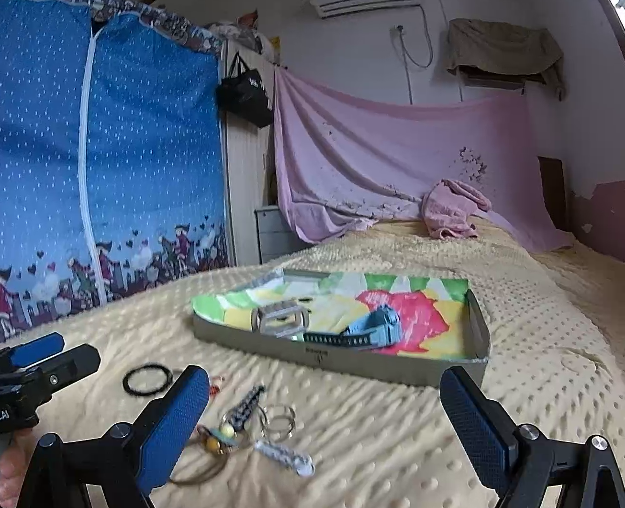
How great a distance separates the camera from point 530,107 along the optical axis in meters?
1.330

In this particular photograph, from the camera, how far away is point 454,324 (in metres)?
0.363

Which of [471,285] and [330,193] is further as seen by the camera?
[330,193]

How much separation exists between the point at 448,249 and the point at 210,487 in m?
0.920

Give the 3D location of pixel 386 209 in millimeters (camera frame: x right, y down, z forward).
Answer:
(371, -225, 1438)

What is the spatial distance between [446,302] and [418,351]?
14.5 centimetres

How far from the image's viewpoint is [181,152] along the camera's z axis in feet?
3.544

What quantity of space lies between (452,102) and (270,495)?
6.751ft

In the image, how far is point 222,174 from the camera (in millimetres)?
1360

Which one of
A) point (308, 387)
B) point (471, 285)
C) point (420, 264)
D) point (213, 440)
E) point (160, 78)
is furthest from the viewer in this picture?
point (160, 78)

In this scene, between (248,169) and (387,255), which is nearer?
(387,255)

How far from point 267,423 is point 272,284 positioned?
0.334m

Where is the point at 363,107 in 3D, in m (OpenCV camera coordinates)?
(0.323, -0.967, 1.747)

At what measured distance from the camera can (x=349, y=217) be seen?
1481mm

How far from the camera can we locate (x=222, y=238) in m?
1.338

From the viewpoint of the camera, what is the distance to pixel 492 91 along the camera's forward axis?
4.711 ft

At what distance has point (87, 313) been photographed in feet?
1.197

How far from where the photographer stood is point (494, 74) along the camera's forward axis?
1.388 meters

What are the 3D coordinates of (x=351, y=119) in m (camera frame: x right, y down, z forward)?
(0.240, -0.877, 1.759)

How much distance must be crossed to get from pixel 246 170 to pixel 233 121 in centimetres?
29.6

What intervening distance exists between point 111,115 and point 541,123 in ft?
7.323

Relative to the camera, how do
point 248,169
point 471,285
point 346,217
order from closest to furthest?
point 471,285, point 346,217, point 248,169
